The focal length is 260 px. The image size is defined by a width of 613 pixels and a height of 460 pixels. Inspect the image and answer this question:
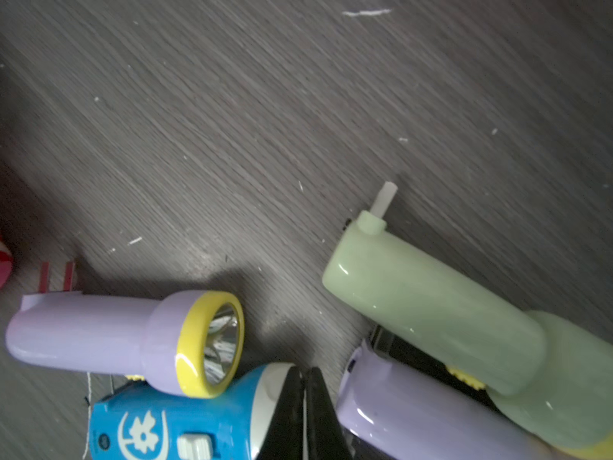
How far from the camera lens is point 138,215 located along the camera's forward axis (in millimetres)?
155

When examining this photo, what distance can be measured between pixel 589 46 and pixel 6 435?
0.411m

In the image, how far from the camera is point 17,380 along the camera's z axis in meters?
0.180

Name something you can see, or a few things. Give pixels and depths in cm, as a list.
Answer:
- blue flashlight (178, 426): 12.2 cm
- lilac flashlight (115, 338): 12.6 cm
- pale green flashlight (453, 318): 10.1 cm

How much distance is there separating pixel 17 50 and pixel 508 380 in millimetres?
301

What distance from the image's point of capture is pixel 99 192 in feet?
0.518

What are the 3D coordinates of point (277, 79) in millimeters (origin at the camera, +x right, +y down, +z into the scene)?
(-15, -74, 136)

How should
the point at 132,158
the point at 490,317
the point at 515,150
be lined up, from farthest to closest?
the point at 132,158, the point at 515,150, the point at 490,317

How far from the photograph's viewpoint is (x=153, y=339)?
11.5cm

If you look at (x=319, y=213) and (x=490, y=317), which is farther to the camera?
(x=319, y=213)

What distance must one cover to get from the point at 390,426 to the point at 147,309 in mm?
123

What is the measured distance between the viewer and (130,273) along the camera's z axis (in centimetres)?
15.9

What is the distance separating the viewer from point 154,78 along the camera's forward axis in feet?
0.481

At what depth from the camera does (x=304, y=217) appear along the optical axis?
140 mm

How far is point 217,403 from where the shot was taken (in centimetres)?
12.1

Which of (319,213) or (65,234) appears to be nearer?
(319,213)

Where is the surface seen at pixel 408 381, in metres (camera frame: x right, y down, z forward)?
(0.046, 0.064, 0.115)

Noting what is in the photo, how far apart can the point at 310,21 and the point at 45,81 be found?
0.531 ft
